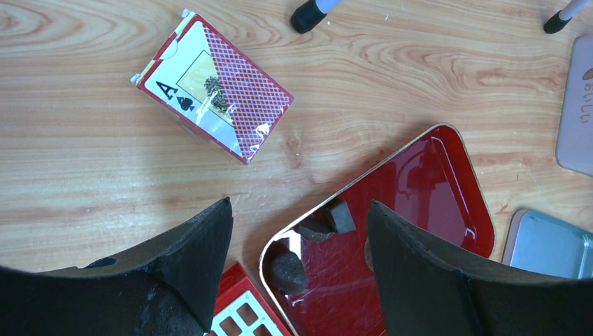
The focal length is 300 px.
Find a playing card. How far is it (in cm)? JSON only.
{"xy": [229, 103], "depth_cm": 21.6}
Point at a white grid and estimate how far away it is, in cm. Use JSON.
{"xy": [264, 321], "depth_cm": 22.0}
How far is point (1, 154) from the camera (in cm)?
18.5
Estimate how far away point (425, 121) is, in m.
0.313
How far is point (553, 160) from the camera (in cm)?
40.1
